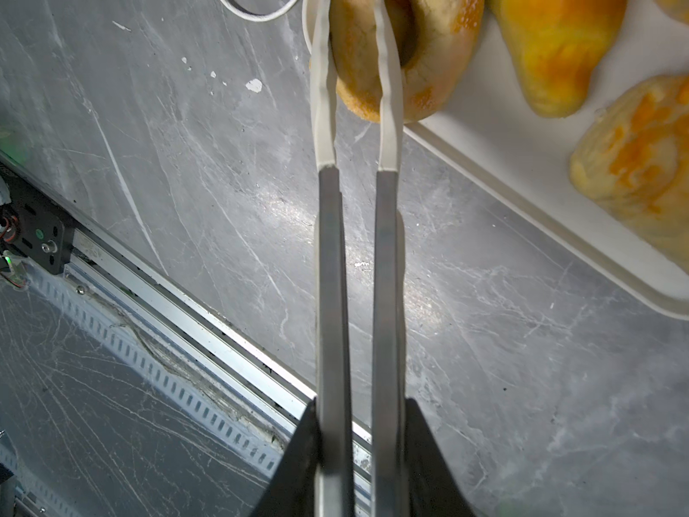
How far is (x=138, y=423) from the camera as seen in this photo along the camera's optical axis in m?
0.368

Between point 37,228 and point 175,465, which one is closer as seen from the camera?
point 37,228

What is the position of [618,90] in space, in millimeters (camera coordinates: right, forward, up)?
(149, 147, 86)

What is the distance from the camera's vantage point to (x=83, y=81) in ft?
0.860

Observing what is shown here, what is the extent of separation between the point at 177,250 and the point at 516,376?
308 millimetres

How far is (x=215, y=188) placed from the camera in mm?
250

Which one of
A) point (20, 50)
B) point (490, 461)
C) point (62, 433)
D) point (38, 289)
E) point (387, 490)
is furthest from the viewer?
point (62, 433)

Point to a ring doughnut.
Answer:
(431, 67)

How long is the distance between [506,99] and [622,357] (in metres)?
0.177

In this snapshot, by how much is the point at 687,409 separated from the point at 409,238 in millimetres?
212

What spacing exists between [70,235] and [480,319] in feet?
1.324

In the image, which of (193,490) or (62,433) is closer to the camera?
(193,490)

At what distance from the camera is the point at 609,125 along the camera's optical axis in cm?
12.6

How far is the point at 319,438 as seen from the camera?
2.88 inches

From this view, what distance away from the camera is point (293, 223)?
235 millimetres

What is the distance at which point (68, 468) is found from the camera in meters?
0.448

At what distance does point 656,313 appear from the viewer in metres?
0.174

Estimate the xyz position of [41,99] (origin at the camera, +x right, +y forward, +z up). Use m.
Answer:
(-0.282, 0.283, 0.140)
